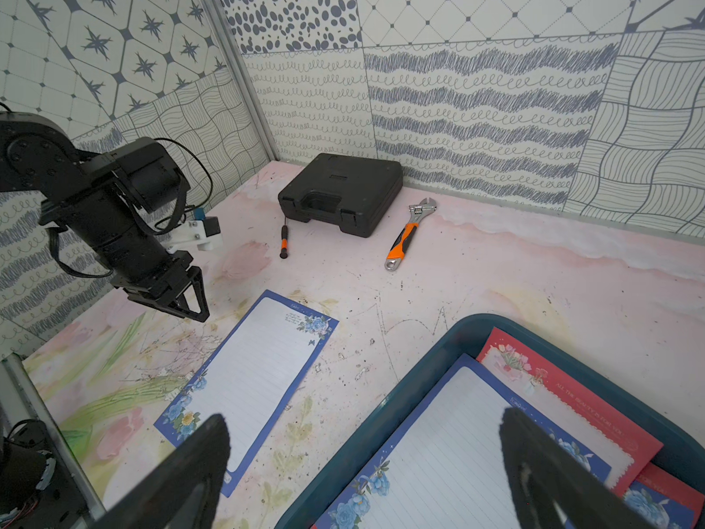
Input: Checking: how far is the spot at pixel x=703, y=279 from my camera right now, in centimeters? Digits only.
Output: 40.7
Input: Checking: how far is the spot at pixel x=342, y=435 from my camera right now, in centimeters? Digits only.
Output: 37.9
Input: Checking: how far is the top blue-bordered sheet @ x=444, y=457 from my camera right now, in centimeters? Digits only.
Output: 33.1
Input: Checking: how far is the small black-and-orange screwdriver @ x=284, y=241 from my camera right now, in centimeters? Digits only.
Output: 63.0
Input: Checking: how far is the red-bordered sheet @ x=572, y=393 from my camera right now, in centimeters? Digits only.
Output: 31.9
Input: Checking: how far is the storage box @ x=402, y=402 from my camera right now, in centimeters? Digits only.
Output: 34.2
